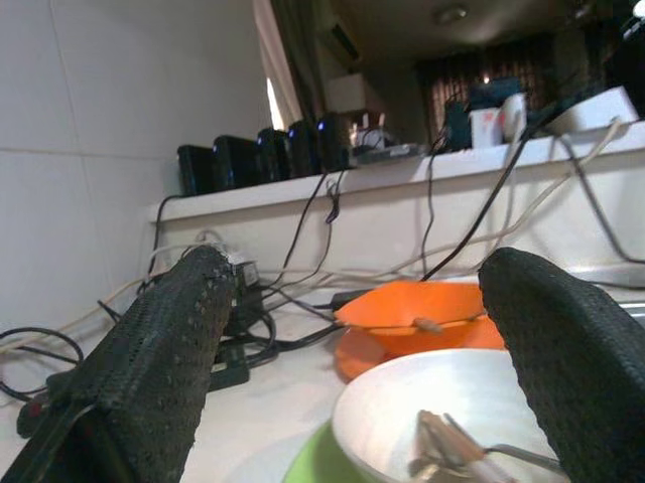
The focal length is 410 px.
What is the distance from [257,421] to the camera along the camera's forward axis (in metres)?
0.389

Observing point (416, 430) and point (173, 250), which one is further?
point (173, 250)

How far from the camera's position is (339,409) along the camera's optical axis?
266mm

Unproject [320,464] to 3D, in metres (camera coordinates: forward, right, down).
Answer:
(0.287, -0.003, 0.157)

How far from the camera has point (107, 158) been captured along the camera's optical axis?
70.7 centimetres

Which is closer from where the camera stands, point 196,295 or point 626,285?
point 196,295

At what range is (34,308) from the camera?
0.554m

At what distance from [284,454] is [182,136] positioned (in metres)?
0.771

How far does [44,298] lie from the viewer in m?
0.570

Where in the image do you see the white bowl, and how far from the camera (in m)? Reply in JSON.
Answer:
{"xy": [454, 412], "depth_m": 0.298}

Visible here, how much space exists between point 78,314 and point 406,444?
0.548 meters

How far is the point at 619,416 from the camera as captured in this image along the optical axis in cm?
6.0

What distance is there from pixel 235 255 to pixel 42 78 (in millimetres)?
393

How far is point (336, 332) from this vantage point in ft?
1.895

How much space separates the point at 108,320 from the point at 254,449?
43.8 cm

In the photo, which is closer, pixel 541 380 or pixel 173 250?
pixel 541 380

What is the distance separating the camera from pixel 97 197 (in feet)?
2.227

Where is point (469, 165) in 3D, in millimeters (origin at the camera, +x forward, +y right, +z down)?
(607, 215, -115)
